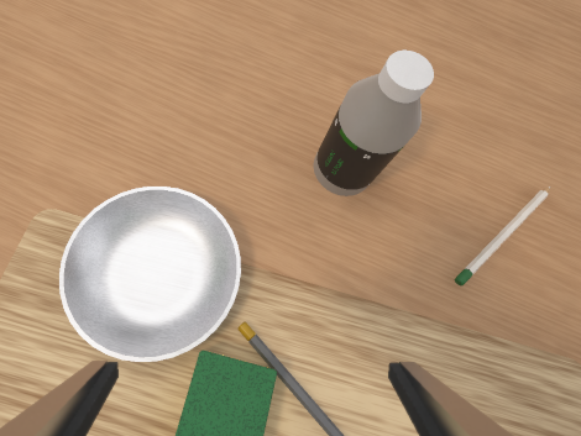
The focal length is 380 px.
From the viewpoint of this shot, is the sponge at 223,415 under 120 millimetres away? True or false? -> false
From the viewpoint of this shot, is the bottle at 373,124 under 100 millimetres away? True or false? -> false
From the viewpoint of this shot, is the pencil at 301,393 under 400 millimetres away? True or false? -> true
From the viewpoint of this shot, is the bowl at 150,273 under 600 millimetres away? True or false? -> true
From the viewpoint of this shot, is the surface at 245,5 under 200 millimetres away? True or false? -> false
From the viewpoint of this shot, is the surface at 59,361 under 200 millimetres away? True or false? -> false
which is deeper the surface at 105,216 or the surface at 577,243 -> the surface at 577,243
